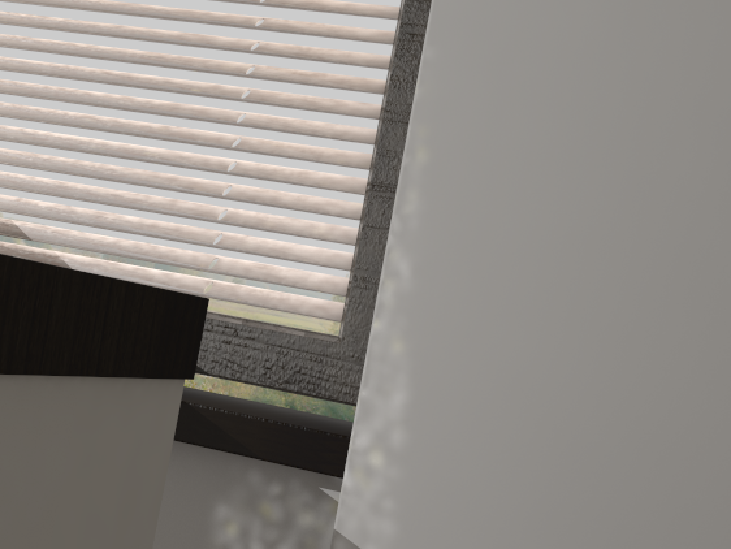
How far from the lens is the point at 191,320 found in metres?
0.72

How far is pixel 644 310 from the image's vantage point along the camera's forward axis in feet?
3.86

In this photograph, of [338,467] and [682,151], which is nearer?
[682,151]

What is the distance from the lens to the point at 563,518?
118cm

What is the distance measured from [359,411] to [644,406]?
0.29 meters

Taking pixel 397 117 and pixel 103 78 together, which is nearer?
pixel 397 117

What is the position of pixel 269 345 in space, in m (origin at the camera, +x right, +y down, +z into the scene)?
(-0.13, 0.10, 1.55)

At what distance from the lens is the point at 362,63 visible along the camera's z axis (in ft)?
5.21

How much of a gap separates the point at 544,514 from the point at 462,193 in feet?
1.13

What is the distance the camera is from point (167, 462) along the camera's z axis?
0.73 metres

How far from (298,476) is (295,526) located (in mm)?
57

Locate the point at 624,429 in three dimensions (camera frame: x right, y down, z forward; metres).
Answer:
(0.26, 0.16, 1.17)

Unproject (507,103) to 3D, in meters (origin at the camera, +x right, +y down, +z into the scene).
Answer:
(0.15, -0.18, 1.23)

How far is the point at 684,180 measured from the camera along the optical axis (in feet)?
3.87

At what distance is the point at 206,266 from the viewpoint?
161 centimetres

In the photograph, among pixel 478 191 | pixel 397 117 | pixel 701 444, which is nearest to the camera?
pixel 701 444

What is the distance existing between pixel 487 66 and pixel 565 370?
33 centimetres

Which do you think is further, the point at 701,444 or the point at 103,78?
the point at 103,78

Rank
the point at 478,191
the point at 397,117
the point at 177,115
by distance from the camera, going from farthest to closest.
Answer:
the point at 177,115, the point at 397,117, the point at 478,191

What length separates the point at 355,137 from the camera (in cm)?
158

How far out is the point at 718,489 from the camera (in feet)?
3.76

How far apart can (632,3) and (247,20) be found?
0.63 meters

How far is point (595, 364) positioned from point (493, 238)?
0.55 feet
